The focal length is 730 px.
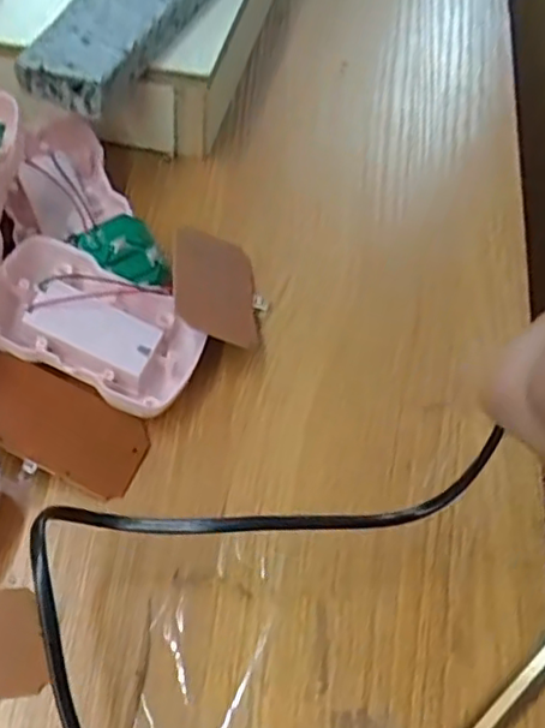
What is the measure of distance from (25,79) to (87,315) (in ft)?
0.398

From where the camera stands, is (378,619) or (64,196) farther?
(64,196)

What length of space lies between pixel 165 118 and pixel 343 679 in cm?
28.5

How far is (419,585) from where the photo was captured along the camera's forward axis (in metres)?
0.269

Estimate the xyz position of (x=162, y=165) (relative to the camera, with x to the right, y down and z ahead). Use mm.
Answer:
(-61, -98, 417)

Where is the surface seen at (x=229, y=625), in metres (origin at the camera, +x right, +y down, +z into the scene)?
(-0.015, 0.094, 0.250)

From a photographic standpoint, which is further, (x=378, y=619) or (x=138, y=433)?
(x=138, y=433)

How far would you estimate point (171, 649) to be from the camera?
241mm

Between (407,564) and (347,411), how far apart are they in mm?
72

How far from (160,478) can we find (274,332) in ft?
0.295

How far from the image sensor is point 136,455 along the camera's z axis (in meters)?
0.290

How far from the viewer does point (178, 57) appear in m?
0.383

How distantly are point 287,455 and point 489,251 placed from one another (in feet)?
0.514

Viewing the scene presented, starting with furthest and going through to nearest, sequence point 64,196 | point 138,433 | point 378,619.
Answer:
point 64,196
point 138,433
point 378,619

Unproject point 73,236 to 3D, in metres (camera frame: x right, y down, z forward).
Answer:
(-0.090, -0.054, 0.342)

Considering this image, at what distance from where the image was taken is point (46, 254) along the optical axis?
319mm

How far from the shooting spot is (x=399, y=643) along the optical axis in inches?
9.97

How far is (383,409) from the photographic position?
1.051 ft

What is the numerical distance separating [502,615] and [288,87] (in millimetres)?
344

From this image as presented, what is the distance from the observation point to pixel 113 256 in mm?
339

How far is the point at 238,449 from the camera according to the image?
0.302 m

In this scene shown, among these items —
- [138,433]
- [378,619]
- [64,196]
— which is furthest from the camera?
[64,196]
